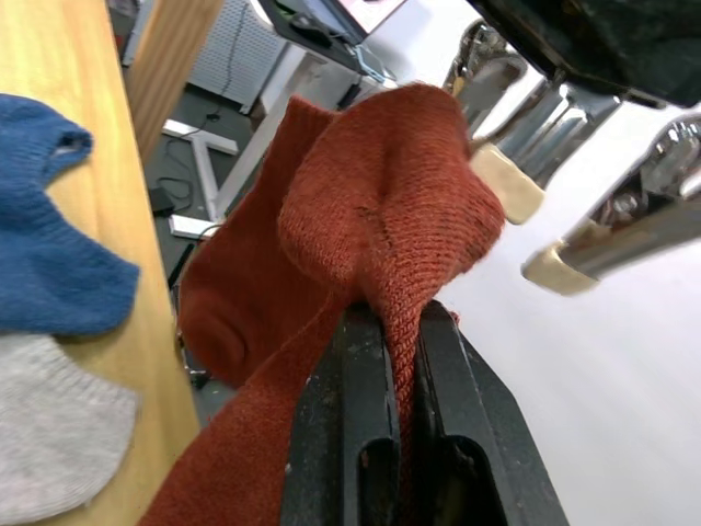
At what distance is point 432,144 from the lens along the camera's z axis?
0.326 feet

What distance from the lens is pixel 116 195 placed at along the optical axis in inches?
11.84

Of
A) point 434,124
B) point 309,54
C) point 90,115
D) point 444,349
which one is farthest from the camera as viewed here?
point 309,54

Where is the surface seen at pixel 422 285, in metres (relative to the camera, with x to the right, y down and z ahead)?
(0.013, 0.005, 0.078)

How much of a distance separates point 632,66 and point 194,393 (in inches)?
9.85

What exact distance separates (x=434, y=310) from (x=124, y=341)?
22.0 cm

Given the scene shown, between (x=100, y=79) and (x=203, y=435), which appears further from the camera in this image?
(x=100, y=79)

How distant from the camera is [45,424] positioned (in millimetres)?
185

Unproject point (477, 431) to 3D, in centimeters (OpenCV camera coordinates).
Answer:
(1.8, 2.5, 6.0)

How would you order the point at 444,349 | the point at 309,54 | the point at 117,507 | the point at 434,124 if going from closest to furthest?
the point at 444,349
the point at 434,124
the point at 117,507
the point at 309,54

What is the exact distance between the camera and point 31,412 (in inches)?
7.29

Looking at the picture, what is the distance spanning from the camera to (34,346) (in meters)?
0.202

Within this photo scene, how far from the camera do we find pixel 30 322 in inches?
8.03

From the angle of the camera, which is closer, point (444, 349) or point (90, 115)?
point (444, 349)

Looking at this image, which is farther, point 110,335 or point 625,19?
point 110,335

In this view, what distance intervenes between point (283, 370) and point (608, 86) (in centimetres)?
10.4

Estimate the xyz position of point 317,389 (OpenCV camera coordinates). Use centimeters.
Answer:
(-0.5, 2.0, 6.6)

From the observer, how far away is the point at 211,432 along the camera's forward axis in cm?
10.3

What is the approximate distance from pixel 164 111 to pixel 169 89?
0.95 inches

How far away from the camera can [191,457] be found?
10.1cm

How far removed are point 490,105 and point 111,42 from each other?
0.450 metres

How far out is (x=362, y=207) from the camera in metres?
0.097

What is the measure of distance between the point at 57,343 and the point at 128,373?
1.48 inches
